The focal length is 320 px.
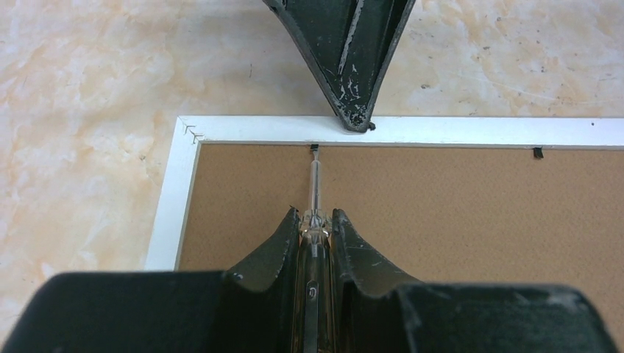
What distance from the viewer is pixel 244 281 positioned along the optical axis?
7.3 centimetres

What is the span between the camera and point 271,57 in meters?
0.244

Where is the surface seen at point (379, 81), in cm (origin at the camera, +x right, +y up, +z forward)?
(3.3, 5.0, 16.8)

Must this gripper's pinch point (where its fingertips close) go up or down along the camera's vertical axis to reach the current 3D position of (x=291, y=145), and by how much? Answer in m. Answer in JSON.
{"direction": "up", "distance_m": 0.038}

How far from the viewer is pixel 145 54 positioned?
25.5cm

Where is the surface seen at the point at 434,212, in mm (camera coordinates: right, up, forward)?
(65, -20, 175)

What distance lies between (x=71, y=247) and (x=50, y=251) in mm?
15

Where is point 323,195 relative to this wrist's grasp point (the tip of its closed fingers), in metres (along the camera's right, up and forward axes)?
(0.004, 0.009, 0.034)

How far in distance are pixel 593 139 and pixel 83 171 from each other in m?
0.326

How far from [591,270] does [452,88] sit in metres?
0.134

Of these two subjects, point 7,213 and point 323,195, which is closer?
point 323,195

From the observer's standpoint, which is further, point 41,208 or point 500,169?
point 41,208

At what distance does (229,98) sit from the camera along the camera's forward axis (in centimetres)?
23.5

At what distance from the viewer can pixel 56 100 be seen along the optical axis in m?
0.247

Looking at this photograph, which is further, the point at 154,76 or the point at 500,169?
the point at 154,76

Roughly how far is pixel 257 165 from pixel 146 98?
11.8 centimetres

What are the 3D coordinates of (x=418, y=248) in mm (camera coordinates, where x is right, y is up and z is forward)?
(54, -39, 170)

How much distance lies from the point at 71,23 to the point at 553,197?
0.386 metres

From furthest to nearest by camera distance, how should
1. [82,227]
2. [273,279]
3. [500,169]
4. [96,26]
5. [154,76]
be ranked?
[96,26] > [154,76] > [82,227] > [500,169] > [273,279]

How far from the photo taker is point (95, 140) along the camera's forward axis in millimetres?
232

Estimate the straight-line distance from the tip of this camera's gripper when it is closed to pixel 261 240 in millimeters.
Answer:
45

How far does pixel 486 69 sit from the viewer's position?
8.86 inches

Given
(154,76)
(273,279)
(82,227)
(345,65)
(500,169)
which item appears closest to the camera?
(273,279)

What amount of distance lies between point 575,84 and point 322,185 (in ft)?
0.620

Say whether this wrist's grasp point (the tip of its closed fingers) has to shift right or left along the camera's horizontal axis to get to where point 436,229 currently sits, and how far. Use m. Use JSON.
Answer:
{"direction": "right", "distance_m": 0.065}

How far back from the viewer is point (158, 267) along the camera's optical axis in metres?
0.174

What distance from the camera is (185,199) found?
185 millimetres
